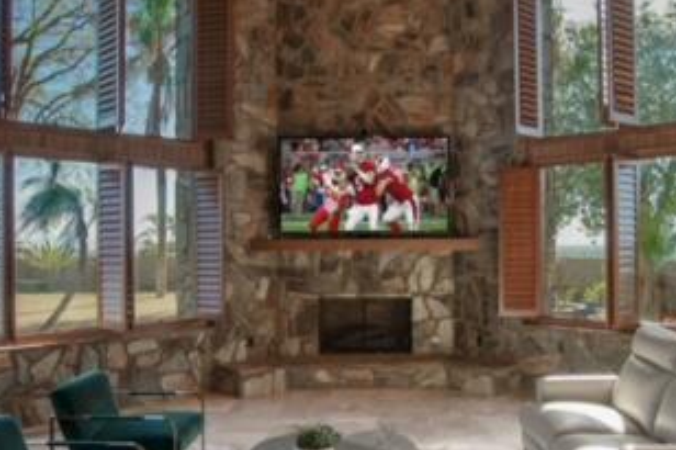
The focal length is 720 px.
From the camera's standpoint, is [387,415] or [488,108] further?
[488,108]

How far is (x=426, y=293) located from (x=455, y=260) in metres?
0.44

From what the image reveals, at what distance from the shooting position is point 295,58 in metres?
7.30

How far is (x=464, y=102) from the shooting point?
7.15 m

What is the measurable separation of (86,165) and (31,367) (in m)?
1.71

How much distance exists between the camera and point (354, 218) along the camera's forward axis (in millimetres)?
6943

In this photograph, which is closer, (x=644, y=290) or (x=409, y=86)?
(x=644, y=290)

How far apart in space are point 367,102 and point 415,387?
2.86 metres

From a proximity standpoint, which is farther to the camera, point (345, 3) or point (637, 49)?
point (345, 3)

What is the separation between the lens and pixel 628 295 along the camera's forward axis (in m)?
5.99

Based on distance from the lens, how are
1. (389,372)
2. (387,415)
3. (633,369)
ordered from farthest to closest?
(389,372) > (387,415) > (633,369)

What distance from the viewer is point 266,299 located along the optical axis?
718 cm

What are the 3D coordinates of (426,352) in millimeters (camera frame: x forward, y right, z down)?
(7165, 903, 1278)

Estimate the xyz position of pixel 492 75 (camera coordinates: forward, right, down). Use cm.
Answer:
(690, 151, -144)

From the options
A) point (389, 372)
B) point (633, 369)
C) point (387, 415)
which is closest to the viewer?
point (633, 369)

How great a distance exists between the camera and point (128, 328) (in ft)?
20.4

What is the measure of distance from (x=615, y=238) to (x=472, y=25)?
259 cm

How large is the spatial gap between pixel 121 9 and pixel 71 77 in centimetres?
71

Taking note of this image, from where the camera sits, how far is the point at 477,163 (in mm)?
7015

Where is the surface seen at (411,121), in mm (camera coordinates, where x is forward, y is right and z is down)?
(7236, 753, -1040)

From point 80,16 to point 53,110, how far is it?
0.85 metres

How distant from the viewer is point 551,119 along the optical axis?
6609 mm

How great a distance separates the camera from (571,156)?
6.31 meters
